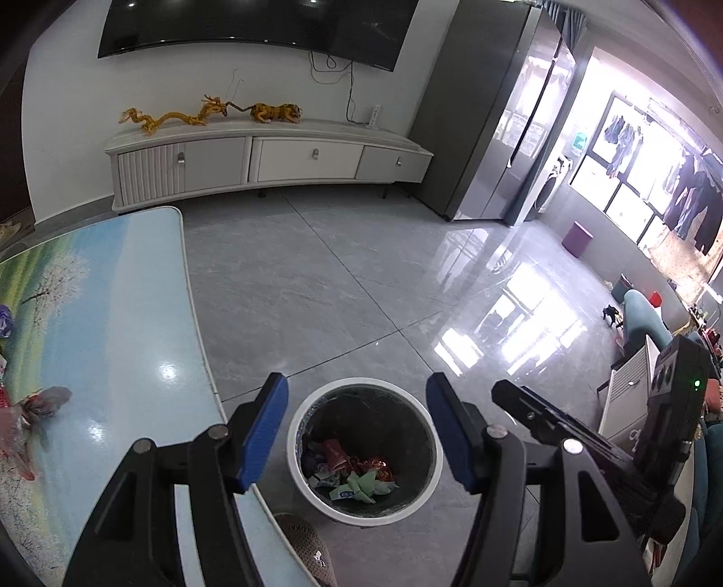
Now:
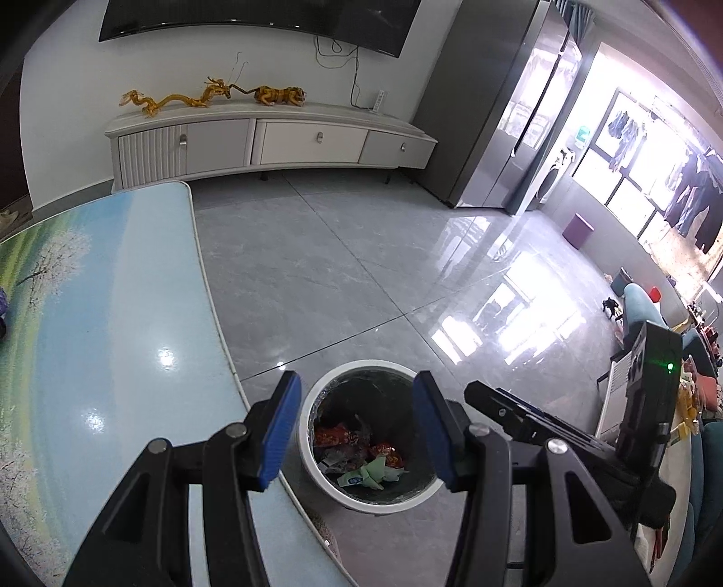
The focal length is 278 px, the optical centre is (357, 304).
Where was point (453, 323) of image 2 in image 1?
[454, 336]
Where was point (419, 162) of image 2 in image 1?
[415, 176]
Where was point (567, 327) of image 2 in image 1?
[568, 337]
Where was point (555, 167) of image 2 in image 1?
[552, 176]
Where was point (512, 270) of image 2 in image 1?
[511, 281]
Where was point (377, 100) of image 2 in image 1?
[372, 114]
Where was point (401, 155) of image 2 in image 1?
[398, 169]
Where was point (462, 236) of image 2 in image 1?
[460, 249]
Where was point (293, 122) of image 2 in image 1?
[289, 139]
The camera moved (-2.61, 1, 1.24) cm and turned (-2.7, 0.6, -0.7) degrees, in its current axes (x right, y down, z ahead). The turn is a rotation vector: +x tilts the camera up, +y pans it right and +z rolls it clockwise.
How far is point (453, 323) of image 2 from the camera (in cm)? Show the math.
In image 1: (454, 336)
Lens distortion: small
With the camera's turn undone = (454, 336) rotated by (2.7, -0.6, 0.7) degrees = (450, 324)
Disparity in x = 450 − 453 = -3 px, too small to triangulate
Estimated depth ≈ 99.0 cm
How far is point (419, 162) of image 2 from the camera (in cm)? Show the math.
In image 1: (415, 176)
Lens distortion: too large to triangulate
Estimated depth ≈ 163.7 cm
